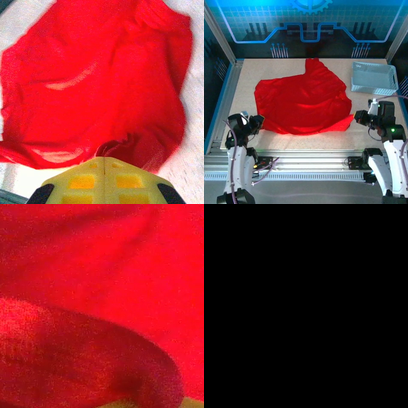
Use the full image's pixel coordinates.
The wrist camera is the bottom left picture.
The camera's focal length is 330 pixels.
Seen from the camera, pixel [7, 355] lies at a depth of 101 mm.
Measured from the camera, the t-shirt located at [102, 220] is 193 mm away.
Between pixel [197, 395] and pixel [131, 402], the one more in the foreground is pixel [131, 402].
